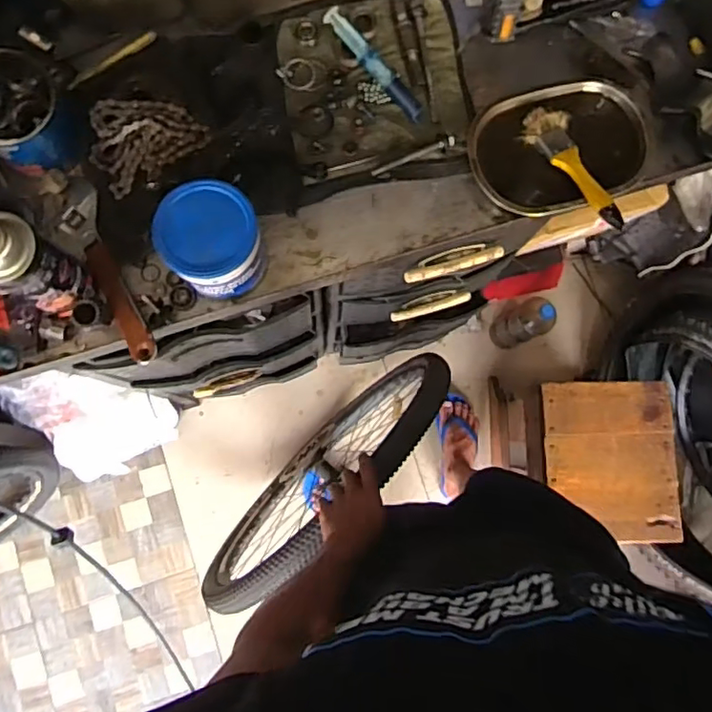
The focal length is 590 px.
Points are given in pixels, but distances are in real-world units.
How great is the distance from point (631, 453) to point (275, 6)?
974 mm

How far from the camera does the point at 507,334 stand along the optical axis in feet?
4.81

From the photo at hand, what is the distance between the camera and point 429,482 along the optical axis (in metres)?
1.50

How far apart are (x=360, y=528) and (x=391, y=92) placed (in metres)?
0.54

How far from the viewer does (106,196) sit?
0.68 meters

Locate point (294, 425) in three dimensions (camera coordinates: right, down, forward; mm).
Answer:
(-161, 181, 1543)

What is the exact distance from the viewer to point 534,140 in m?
0.70

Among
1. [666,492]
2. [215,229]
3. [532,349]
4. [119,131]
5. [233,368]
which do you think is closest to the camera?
[215,229]

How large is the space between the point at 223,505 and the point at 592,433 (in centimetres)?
89.0

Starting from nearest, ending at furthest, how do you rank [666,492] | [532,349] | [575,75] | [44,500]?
[575,75], [666,492], [44,500], [532,349]

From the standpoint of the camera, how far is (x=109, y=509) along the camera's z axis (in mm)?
1447

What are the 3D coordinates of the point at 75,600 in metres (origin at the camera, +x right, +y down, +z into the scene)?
(-0.680, 0.594, 1.431)

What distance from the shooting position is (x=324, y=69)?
2.336ft

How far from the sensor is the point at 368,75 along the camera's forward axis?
71.6 centimetres

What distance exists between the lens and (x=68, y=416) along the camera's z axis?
1.22 meters

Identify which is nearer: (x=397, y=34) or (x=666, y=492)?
(x=397, y=34)

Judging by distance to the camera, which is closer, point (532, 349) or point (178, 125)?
point (178, 125)

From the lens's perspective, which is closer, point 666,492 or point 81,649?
point 666,492

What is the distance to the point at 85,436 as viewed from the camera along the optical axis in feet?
4.11

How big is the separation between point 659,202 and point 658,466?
498mm

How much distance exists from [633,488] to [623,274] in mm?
641

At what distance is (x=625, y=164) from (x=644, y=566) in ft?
3.36

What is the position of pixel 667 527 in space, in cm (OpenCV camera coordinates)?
(58.7, 32.3, 111.2)
